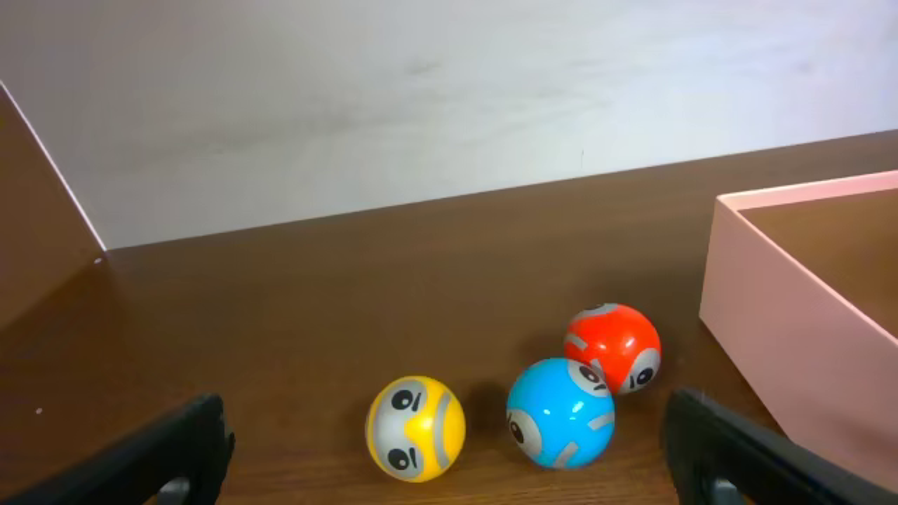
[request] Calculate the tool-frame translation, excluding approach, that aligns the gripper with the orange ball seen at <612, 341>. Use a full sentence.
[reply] In the gripper's frame, pointing the fingers straight at the orange ball seen at <612, 341> calls for a shift of 9.7 cm to the right and 9.5 cm down.
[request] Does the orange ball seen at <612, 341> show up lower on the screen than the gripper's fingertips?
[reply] No.
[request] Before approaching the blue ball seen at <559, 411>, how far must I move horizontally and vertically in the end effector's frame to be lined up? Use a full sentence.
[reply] The alignment correction needed for the blue ball seen at <559, 411> in the gripper's own frame is 5.6 cm to the right and 10.3 cm down.
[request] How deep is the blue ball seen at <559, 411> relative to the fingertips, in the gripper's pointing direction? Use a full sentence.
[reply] Ignoring sideways offset, the blue ball seen at <559, 411> is ahead of the fingertips along the approach axis by 10.3 cm.
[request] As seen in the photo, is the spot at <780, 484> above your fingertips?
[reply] No.
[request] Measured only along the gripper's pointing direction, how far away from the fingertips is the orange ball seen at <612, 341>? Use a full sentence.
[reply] Counting only the direction the gripper points, the orange ball seen at <612, 341> is ahead of the jaw tips by 15.1 cm.
